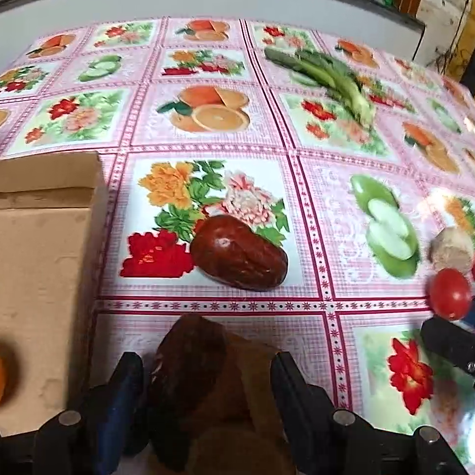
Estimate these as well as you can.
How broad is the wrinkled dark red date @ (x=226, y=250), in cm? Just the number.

3

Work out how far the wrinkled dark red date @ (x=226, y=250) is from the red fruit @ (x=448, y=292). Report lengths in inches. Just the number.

5

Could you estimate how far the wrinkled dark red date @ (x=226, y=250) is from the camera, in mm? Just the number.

134

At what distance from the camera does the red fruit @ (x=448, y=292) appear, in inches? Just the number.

5

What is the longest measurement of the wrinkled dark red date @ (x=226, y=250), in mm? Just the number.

46

